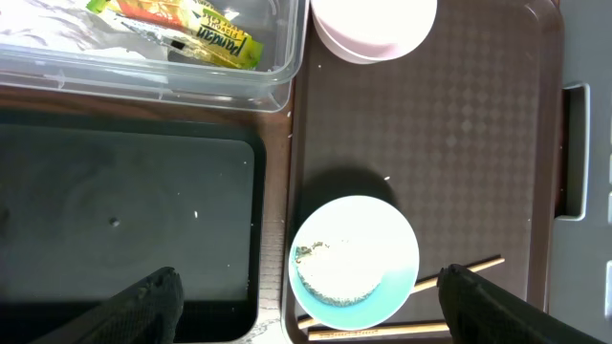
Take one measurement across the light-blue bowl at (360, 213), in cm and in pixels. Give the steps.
Physical size ≈ 12.0 cm
Edges: (289, 263), (418, 263)
Apparent size = 418 - 289 = 129 px
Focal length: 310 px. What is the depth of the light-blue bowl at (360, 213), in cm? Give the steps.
Distance = focal length * physical size / apparent size = 310 * 12.0 / 129 = 28.8 cm
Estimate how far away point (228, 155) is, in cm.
30.2
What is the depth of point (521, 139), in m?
0.36
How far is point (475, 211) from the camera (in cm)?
34.6
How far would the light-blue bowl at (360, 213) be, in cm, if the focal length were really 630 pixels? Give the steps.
Distance = focal length * physical size / apparent size = 630 * 12.0 / 129 = 58.6 cm
